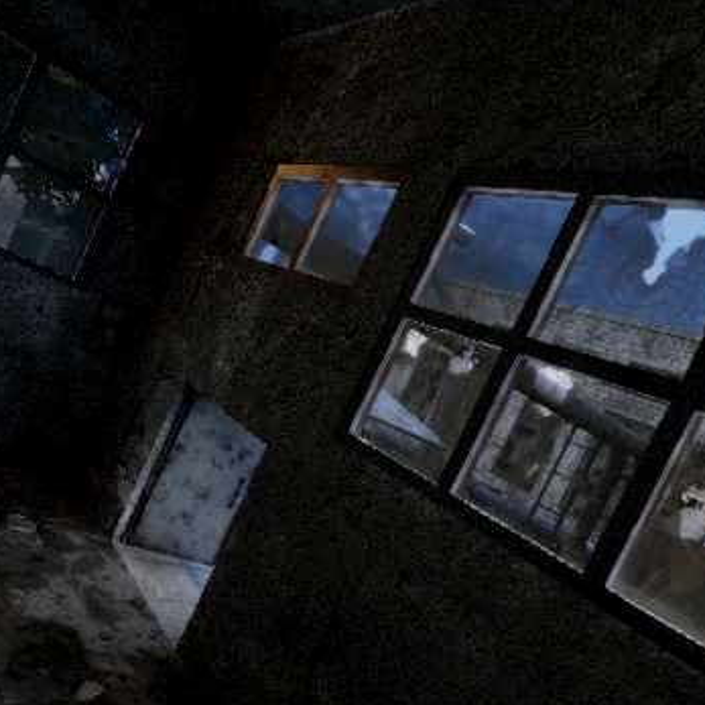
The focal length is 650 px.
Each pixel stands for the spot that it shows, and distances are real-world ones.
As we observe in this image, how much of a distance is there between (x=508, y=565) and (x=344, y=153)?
4873 millimetres

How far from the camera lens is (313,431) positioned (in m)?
5.74

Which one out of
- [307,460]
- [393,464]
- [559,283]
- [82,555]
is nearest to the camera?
[559,283]

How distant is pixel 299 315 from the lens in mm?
6646

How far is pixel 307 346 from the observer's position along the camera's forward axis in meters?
6.33

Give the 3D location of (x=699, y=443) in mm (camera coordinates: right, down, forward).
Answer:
(14420, 3888, 26071)

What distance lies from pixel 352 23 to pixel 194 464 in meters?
5.62

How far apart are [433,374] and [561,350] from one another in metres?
39.0

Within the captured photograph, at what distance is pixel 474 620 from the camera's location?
3794mm

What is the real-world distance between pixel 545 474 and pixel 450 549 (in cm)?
2847

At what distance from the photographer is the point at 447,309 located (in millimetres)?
13369

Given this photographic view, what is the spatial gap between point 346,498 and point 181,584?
3.89 m

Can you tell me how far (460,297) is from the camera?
40.1 metres

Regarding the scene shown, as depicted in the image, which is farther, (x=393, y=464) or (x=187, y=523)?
(x=187, y=523)

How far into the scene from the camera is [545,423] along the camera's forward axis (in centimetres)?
5058

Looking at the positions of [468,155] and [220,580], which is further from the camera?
[220,580]

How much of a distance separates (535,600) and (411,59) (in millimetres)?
5415

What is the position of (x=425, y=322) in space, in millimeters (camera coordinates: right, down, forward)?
(596, -210, 5257)

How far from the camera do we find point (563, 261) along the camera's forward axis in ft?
14.6

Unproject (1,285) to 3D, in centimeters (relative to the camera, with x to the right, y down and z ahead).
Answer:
(-437, -77, 849)

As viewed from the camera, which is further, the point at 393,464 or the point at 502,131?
the point at 502,131

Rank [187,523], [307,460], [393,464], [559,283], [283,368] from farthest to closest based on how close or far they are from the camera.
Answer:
[187,523] → [283,368] → [307,460] → [393,464] → [559,283]

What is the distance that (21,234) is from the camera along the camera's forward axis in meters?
56.8
